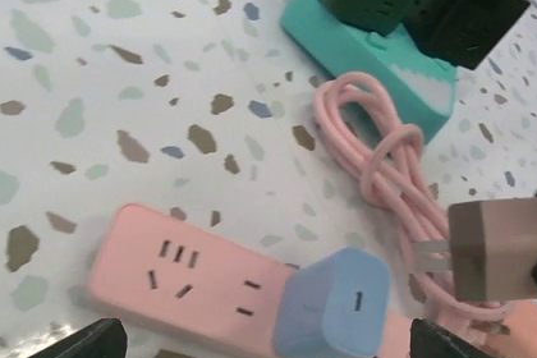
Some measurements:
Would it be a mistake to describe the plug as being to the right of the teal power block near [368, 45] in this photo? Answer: no
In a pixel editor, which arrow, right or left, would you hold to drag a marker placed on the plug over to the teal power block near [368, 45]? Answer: left
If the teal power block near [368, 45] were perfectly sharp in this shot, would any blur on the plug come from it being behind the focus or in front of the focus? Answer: in front of the focus
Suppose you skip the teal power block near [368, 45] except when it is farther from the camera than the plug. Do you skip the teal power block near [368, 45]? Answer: no
